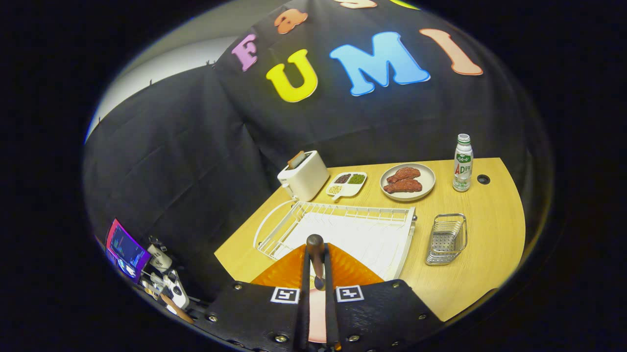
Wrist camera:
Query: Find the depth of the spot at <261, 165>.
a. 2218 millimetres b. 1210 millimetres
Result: b
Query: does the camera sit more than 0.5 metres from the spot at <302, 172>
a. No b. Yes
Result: b
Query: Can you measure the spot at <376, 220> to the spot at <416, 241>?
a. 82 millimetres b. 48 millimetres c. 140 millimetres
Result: c
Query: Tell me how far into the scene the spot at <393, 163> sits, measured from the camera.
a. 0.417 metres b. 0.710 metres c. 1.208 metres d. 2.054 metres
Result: b
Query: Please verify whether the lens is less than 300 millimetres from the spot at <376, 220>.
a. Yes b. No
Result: b
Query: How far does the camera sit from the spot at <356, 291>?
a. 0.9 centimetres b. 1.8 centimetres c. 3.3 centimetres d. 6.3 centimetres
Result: d
